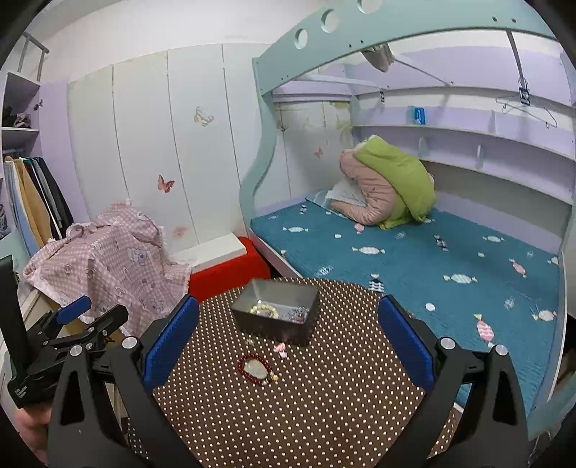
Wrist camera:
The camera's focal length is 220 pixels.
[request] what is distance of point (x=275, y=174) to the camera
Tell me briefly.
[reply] Point (x=275, y=174) sits about 165 cm away.
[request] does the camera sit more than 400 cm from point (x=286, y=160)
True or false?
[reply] False.
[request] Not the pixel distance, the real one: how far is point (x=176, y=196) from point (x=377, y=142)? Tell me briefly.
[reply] Approximately 138 cm.
